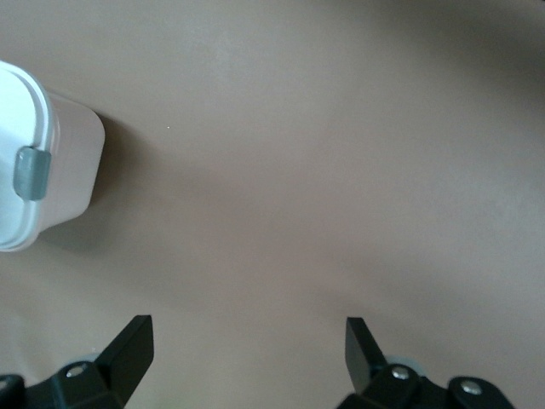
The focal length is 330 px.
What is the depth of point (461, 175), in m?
0.47
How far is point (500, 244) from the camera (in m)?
0.48
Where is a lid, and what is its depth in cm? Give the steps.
Location: (25, 108)
Opposite edges: (26, 72), (26, 240)
Size in the image = 240 - 72 = 168 px
Actual size: about 21.7 cm
Depth = focal length * actual size / size in the image = 330 * 21.7 / 168 = 42.6 cm
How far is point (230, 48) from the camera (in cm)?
49.5
